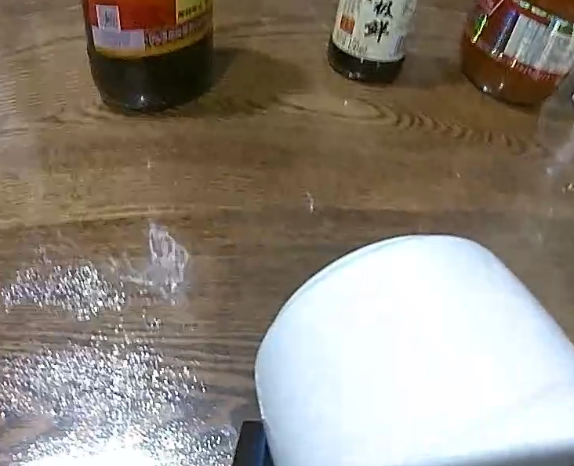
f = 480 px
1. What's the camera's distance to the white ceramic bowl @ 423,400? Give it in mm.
roughly 71mm
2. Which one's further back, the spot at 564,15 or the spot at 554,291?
the spot at 564,15
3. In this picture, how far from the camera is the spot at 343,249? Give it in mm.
roughly 190mm
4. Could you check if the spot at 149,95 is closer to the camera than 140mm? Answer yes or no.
no
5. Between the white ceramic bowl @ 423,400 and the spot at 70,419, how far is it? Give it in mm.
roughly 118mm
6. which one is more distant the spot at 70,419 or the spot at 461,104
the spot at 461,104
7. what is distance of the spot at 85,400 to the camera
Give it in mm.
roughly 141mm
